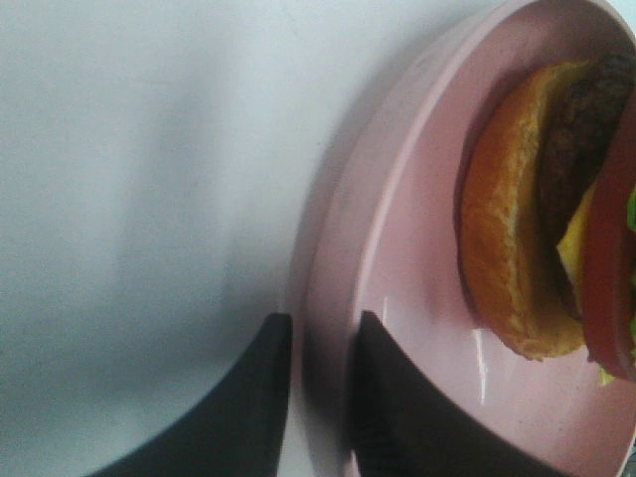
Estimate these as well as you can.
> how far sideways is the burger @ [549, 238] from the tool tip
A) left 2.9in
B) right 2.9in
B)
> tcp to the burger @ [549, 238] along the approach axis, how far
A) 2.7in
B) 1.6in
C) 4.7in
B)
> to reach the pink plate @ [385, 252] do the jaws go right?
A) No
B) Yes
B)
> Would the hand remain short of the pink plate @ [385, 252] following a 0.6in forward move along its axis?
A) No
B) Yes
B)
